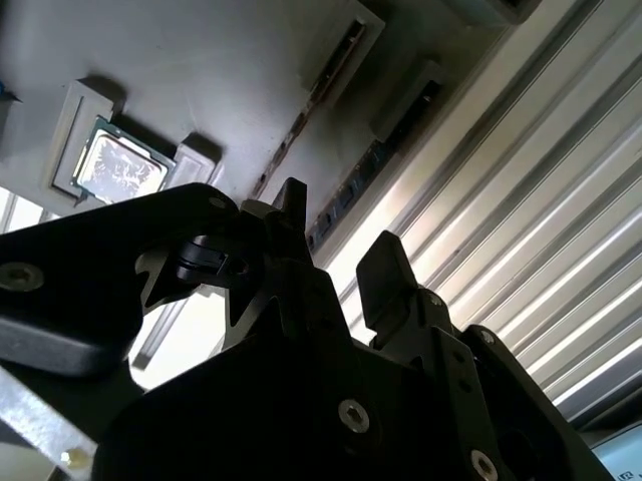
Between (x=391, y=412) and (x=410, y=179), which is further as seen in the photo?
(x=410, y=179)

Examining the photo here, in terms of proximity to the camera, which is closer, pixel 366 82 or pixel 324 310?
pixel 324 310

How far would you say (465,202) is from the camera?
204mm

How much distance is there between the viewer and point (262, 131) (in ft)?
0.589

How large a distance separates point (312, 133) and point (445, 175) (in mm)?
70

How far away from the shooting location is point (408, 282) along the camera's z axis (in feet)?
0.408

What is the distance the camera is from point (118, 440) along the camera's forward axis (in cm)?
5.3

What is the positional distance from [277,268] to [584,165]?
0.178 m

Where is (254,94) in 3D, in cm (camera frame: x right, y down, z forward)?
(-2.8, -6.3, 17.2)

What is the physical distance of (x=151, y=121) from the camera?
177 millimetres

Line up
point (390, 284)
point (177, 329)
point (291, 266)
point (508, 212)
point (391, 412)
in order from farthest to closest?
1. point (177, 329)
2. point (508, 212)
3. point (390, 284)
4. point (291, 266)
5. point (391, 412)

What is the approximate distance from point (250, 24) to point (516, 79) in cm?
11.8

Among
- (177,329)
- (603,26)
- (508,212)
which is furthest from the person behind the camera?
(177,329)

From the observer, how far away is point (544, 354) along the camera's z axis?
25.5 cm

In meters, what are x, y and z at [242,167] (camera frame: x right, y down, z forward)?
(-0.037, -0.034, 0.188)

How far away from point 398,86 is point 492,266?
115 millimetres

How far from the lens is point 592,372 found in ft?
0.862

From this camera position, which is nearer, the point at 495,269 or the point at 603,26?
the point at 603,26

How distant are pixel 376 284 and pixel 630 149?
6.04 inches

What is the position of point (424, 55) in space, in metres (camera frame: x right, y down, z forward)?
(0.044, -0.078, 0.166)

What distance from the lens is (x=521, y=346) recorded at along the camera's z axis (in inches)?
9.91

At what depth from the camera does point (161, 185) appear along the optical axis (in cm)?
18.0

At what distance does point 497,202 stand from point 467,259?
35 mm
